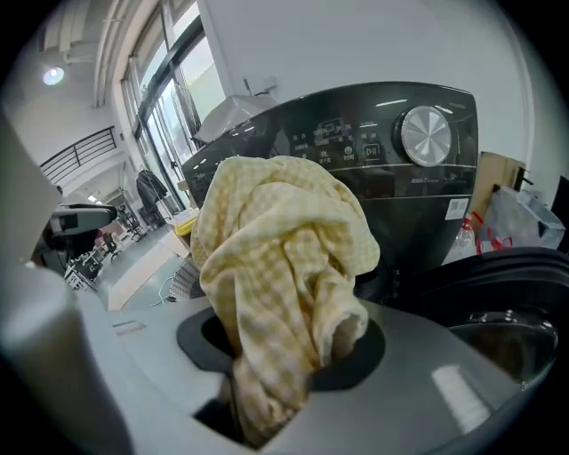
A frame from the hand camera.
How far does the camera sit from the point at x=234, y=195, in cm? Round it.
8 cm

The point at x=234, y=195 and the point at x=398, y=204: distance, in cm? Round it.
20 cm

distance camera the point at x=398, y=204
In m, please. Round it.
0.15 m

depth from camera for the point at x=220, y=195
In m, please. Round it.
0.08 m

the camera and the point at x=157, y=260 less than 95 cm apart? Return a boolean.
false

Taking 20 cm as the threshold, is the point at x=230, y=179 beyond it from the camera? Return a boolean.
false

